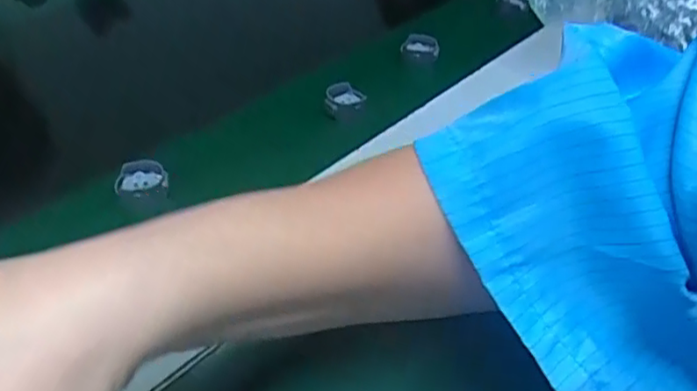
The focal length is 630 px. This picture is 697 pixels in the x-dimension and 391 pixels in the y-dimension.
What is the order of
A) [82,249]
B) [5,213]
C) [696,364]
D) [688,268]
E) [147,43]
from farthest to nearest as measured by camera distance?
[147,43]
[5,213]
[696,364]
[688,268]
[82,249]

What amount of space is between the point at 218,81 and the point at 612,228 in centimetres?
135.2

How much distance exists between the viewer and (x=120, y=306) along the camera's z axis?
15.8cm

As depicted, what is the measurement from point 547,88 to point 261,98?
1.23m

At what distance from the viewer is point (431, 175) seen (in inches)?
8.90

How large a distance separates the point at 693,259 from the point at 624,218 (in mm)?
26

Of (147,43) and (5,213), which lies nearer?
(5,213)

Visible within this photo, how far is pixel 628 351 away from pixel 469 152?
0.316ft

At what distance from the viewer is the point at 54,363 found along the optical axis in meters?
0.15

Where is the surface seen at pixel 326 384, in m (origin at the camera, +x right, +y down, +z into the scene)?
(-0.009, 0.075, 0.249)

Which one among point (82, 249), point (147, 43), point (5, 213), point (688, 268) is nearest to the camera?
point (82, 249)

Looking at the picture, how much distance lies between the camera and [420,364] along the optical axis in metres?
0.25

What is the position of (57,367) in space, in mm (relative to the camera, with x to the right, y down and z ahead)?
(-68, 41, 147)

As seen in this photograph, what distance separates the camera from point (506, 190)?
0.22 meters

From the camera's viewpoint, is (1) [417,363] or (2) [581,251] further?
(1) [417,363]

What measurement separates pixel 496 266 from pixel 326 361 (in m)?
0.08

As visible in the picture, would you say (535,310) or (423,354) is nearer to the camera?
(535,310)

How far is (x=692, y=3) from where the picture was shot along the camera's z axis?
384mm

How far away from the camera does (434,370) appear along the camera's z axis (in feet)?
0.83

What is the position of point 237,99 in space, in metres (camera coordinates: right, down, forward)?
(-0.260, -0.225, 1.465)

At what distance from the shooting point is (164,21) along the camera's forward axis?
144.0 centimetres

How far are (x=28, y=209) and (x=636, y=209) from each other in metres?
1.05

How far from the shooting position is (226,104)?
1.51 m
